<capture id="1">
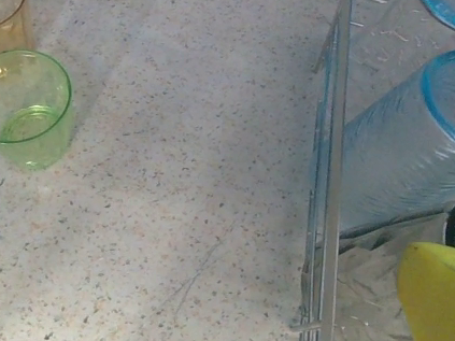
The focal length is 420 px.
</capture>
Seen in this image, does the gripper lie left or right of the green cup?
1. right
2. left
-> 1
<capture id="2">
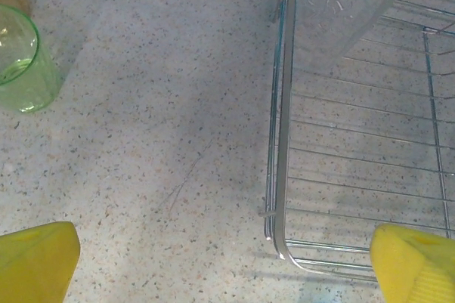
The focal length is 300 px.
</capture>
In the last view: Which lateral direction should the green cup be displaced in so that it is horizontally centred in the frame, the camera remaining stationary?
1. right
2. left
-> 1
